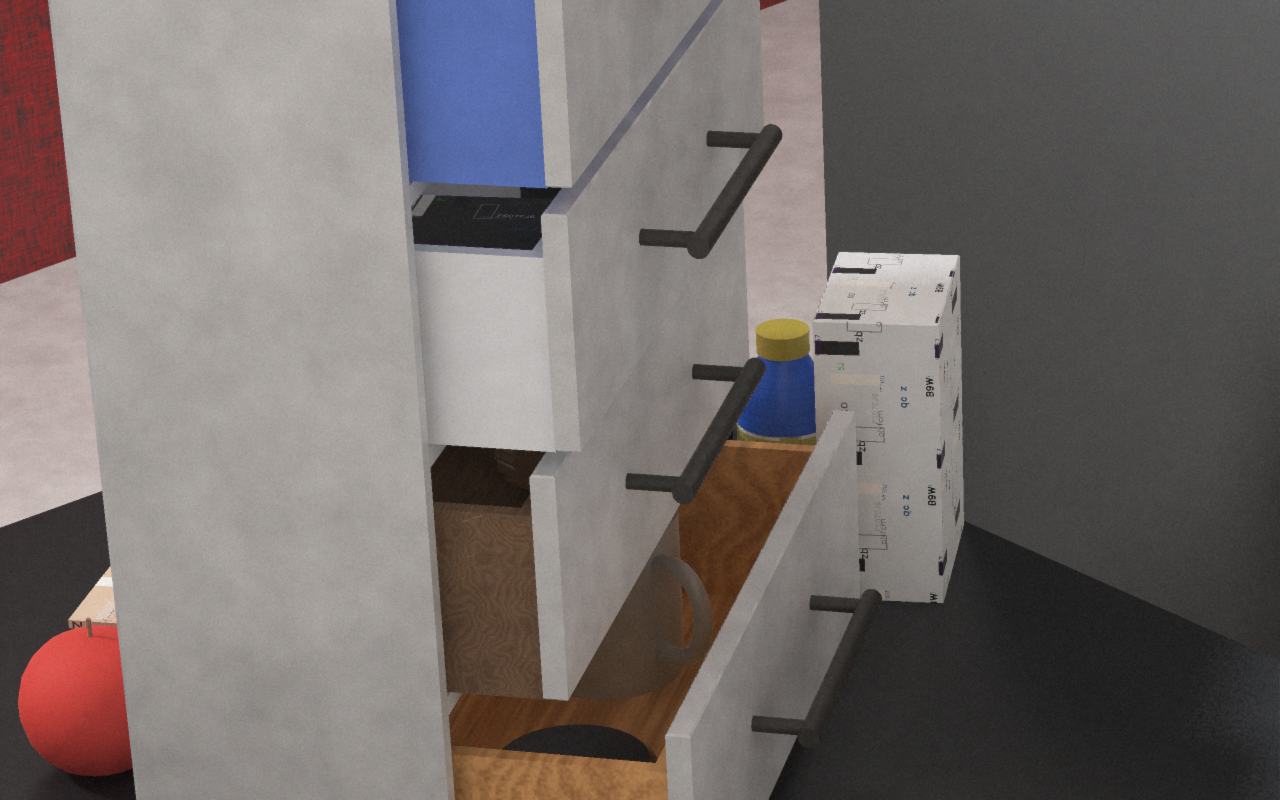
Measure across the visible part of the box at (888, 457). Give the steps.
Real size: about 19.3 cm
Endpoints: (885, 253), (891, 600)
Size in pixels = sqrt((891 - 885)^2 + (600 - 253)^2) = 347 px
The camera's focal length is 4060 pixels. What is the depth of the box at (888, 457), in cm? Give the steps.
Distance = focal length * real size / size in pixels = 4060 * 19.3 / 347 = 225.8 cm
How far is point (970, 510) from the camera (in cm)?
274.4
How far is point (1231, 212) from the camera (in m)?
2.464
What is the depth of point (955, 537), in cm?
229.0
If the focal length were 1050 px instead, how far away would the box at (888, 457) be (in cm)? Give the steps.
Distance = focal length * real size / size in pixels = 1050 * 19.3 / 347 = 58.4 cm
